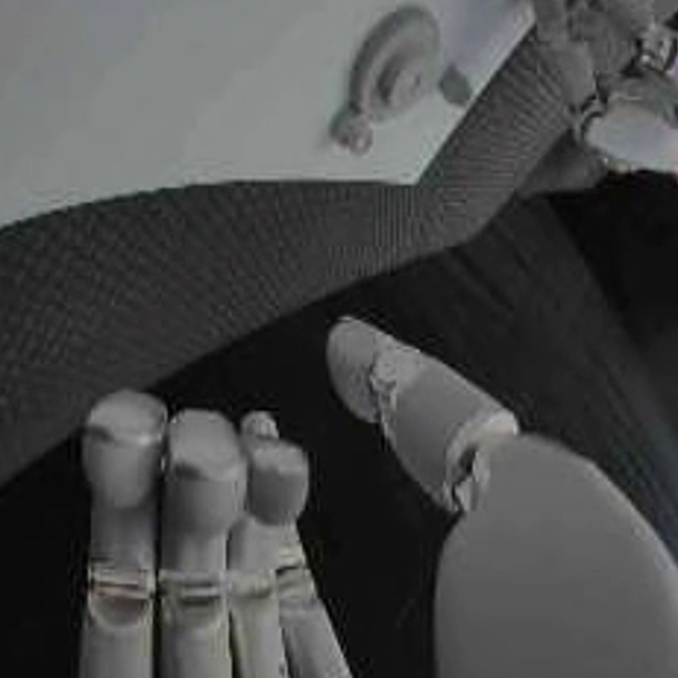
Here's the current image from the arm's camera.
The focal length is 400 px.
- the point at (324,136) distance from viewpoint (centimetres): 24
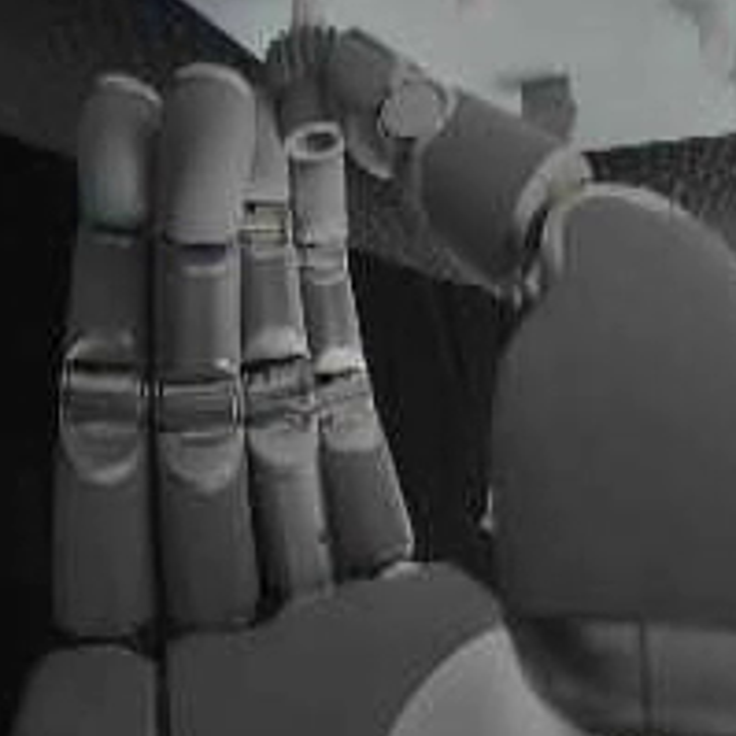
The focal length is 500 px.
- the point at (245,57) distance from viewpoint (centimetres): 15
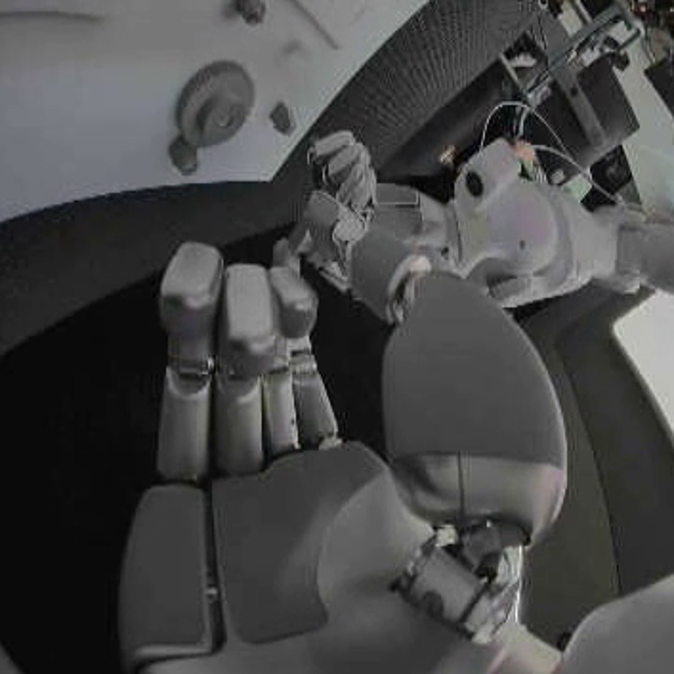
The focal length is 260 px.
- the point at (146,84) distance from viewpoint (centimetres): 9
